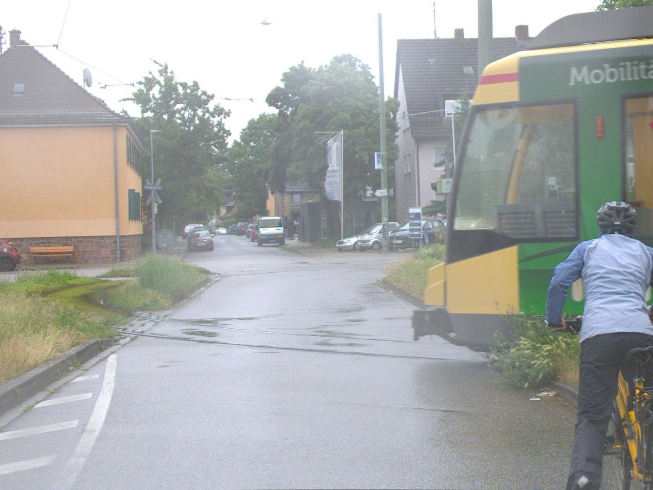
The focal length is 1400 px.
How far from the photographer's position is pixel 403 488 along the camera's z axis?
7.94m

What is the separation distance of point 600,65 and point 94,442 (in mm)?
5741

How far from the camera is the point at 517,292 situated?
12772 mm

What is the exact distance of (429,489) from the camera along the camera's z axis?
7.96m

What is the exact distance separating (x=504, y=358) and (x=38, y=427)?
13.5 ft

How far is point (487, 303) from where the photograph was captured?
13.0 meters

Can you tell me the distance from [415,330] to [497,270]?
1560 mm

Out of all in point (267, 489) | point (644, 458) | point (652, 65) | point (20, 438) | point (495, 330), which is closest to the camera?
point (644, 458)

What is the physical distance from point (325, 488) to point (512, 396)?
423 centimetres

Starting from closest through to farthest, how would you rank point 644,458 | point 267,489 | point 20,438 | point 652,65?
point 644,458, point 267,489, point 20,438, point 652,65

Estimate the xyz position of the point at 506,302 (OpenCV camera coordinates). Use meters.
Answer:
(1.66, 0.53, 12.88)

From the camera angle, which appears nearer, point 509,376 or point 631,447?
point 631,447

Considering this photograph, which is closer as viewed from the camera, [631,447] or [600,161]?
[631,447]

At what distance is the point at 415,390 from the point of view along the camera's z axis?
1216 cm

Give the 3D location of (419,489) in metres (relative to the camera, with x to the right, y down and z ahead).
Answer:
(0.53, 1.38, 7.95)

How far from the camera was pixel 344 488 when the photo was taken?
7.98m

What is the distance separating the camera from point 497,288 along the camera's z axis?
12.9 meters

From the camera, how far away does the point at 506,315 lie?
12867 mm

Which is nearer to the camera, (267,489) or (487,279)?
(267,489)

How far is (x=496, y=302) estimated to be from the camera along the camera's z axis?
42.5ft

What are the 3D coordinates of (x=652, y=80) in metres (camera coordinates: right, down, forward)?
(2.83, -1.42, 12.08)

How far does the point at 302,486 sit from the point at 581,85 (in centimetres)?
578

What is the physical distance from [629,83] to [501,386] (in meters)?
2.84
